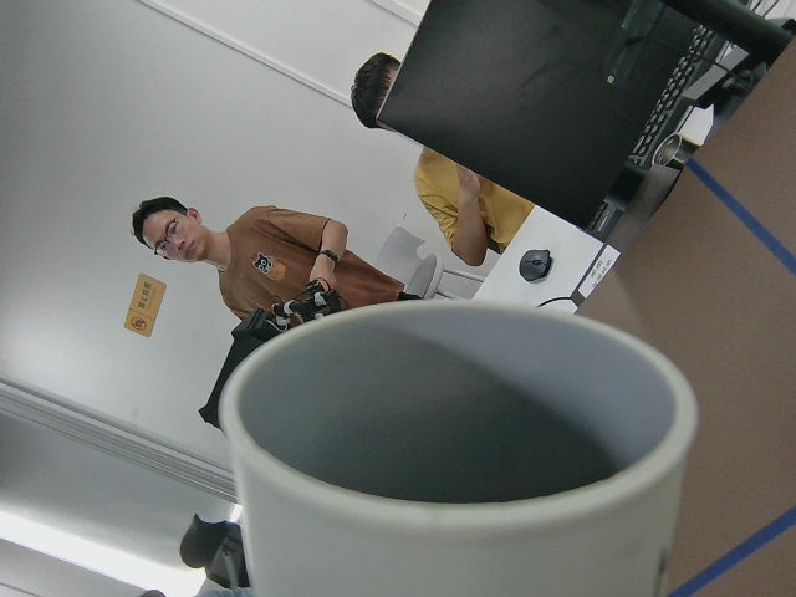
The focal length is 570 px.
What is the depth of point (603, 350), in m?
0.129
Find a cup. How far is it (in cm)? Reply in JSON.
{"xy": [460, 511], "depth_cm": 7.4}
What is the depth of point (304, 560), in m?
0.085
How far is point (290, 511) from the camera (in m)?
0.083
